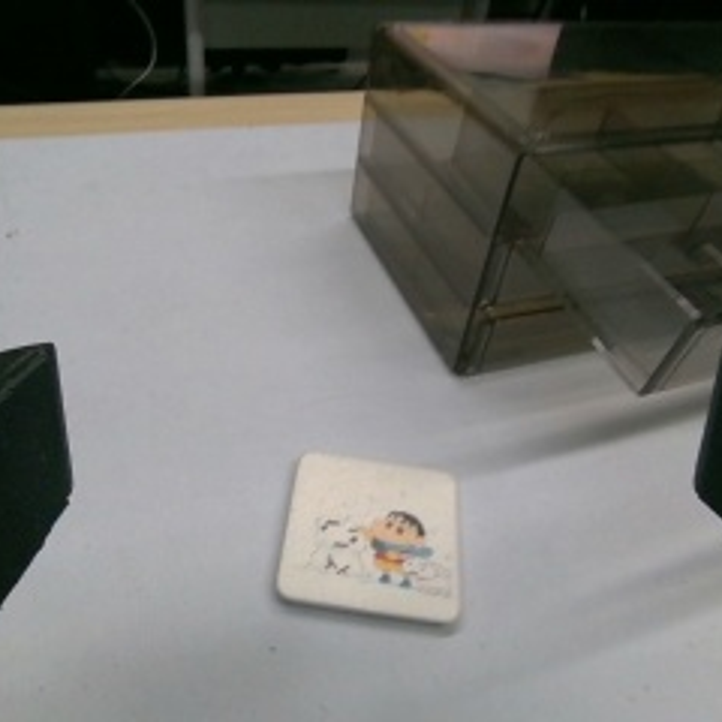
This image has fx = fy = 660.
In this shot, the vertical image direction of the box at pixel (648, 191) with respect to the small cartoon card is up.
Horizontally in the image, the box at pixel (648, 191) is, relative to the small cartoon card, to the right.
